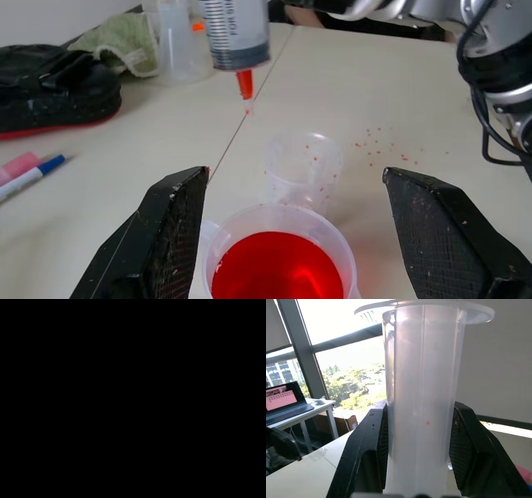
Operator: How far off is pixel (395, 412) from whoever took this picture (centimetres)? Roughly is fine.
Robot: About 8 centimeters from the camera.
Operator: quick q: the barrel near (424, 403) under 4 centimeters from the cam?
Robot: No
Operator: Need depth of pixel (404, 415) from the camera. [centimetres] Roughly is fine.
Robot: It's about 8 centimeters away.
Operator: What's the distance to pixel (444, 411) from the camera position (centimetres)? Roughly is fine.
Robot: It's roughly 8 centimeters from the lens.
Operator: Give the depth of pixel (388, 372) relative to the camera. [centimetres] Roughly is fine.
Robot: It's 8 centimeters away.
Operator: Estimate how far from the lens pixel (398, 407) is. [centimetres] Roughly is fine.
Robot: It's 8 centimeters away.
